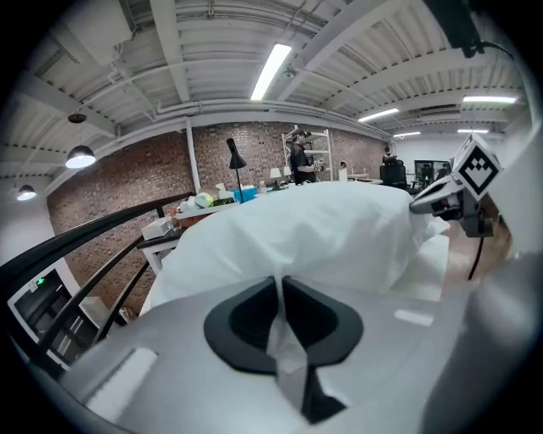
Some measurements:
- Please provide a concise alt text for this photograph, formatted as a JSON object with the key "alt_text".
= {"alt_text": "Wide-angle view over a gripper towards a large white fabric surface in a room with brick walls."}
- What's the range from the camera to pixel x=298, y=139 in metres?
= 1.69
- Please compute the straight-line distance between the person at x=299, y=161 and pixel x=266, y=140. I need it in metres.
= 1.61
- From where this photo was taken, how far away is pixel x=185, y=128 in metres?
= 2.09
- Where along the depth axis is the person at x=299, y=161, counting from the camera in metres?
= 1.72
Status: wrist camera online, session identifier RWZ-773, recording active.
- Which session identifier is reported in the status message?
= The reported session identifier is RWZ-773.
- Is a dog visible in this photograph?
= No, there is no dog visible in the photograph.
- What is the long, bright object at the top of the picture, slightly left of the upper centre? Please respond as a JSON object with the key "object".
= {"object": "ceiling light"}
